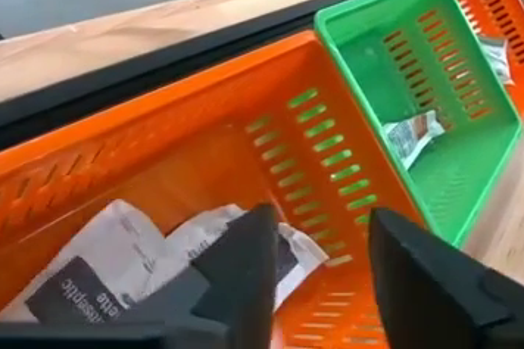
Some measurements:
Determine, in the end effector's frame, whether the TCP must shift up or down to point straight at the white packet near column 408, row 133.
Down.
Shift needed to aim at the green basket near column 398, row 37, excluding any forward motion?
6.3 cm to the right, then 1.8 cm up.
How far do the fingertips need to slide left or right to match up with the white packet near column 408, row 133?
6.4 cm to the right.
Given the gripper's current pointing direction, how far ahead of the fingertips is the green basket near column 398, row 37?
22.2 cm.
